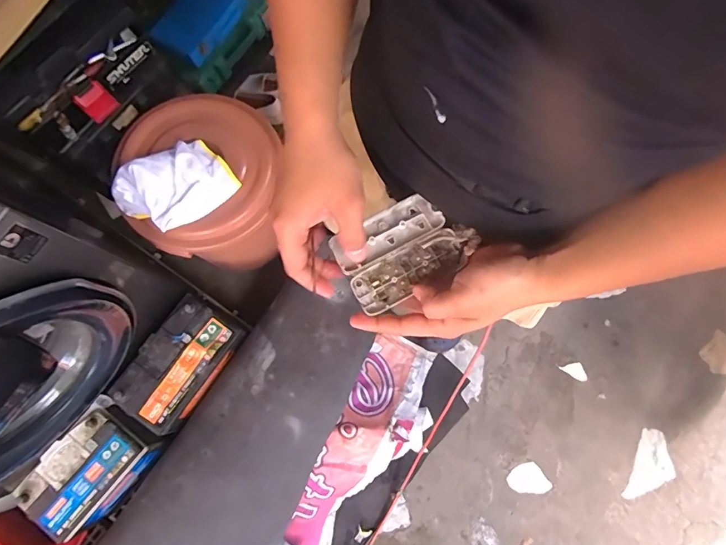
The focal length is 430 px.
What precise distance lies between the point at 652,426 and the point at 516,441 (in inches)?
16.10

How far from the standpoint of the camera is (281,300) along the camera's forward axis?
1094mm

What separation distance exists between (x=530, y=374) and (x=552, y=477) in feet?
0.949

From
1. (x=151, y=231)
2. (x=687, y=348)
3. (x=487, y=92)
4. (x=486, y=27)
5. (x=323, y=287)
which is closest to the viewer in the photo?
(x=486, y=27)

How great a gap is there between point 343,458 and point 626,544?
0.858m

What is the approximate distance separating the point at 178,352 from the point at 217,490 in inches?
12.94

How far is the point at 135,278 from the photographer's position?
1.095 metres

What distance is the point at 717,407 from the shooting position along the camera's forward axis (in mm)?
1231

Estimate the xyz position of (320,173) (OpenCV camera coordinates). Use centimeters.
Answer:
(-3.4, -8.2, 36.3)

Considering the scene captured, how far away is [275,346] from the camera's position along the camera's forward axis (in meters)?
1.034

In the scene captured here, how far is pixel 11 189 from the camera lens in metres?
1.222

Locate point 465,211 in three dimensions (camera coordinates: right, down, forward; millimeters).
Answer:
(95, -56, 397)

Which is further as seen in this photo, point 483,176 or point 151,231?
point 151,231

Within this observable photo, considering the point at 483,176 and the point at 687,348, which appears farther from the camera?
the point at 687,348

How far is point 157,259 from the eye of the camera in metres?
1.343

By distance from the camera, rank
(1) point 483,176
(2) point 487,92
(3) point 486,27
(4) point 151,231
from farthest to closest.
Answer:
(4) point 151,231
(1) point 483,176
(2) point 487,92
(3) point 486,27

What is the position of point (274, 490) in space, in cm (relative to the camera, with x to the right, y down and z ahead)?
(-19.4, 48.1, 95.3)

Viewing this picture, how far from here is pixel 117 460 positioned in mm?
1011

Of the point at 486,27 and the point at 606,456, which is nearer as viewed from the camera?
the point at 486,27

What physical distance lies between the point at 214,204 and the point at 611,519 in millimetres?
1319

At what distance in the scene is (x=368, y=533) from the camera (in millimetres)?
1146

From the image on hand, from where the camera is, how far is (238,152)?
3.314 feet

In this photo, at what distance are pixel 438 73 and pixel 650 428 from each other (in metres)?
1.353
